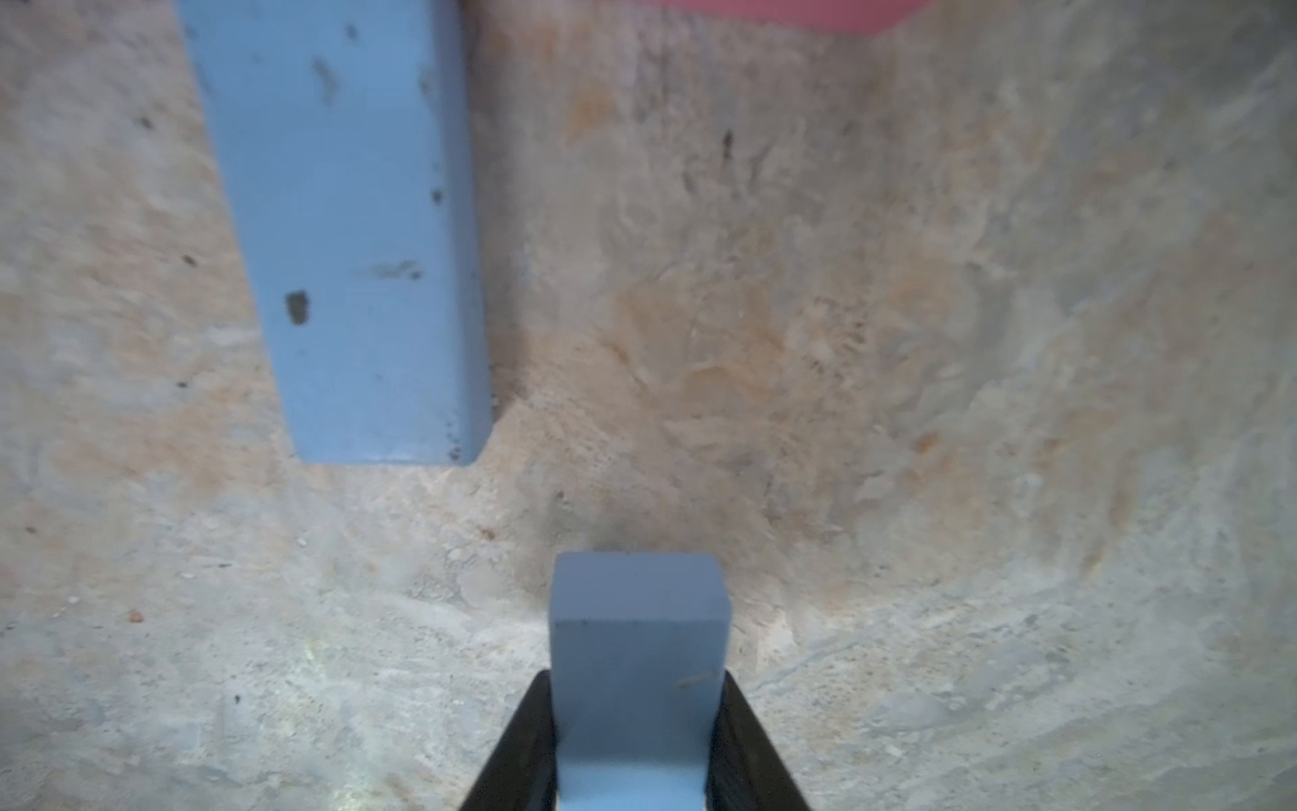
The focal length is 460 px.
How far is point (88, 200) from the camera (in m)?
0.070
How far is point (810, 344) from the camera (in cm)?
8.4
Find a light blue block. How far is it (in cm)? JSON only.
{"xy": [637, 609], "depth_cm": 7.0}
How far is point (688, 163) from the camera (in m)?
0.072
